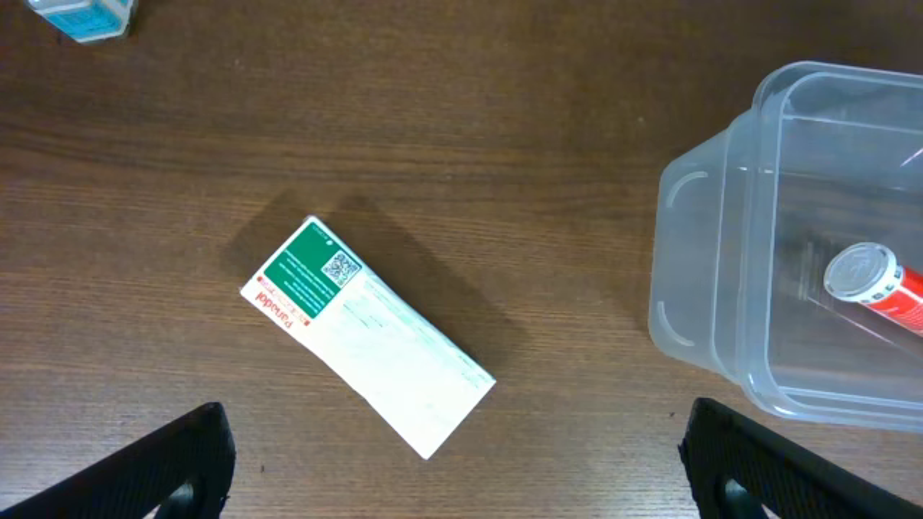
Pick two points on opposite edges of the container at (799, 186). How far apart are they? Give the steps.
Actual span ≈ 12.7 cm
Opposite edges: (785, 67), (785, 415)
Apparent span = 415 − 67 = 348 px
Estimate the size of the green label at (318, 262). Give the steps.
Actual span ≈ 3.4 cm
Opposite edges: (288, 295), (337, 242)
Apparent span = √((337 − 288)² + (295 − 242)²) = 72 px
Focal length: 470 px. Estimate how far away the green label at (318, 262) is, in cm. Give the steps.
Distance from the camera = focal length × actual span / apparent span = 470 × 3.4 / 72 = 22.2 cm
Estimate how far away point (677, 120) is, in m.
0.274
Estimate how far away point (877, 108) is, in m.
0.184
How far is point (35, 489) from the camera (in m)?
0.233
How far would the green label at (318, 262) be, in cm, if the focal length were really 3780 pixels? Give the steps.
Distance from the camera = focal length × actual span / apparent span = 3780 × 3.4 / 72 = 178.5 cm
